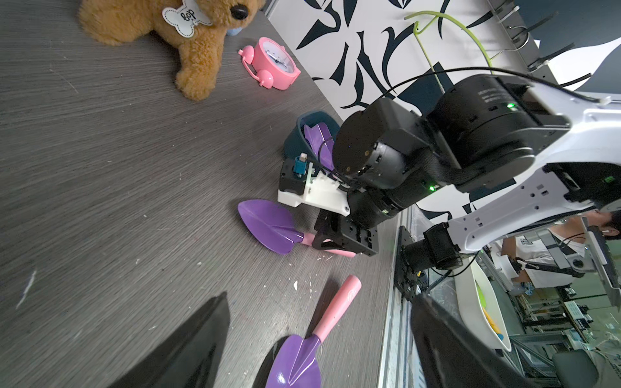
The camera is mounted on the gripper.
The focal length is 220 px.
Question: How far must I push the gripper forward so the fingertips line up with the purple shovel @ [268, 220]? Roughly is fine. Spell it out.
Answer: One hundred ninety-one millimetres.

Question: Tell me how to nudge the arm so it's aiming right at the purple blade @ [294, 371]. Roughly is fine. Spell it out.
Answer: Twenty-five millimetres left and two hundred millimetres down.

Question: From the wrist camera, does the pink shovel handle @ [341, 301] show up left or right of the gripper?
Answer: Right.

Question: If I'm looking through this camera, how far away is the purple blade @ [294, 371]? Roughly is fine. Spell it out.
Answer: Two hundred forty-eight millimetres.

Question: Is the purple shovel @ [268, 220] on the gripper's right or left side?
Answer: Left.

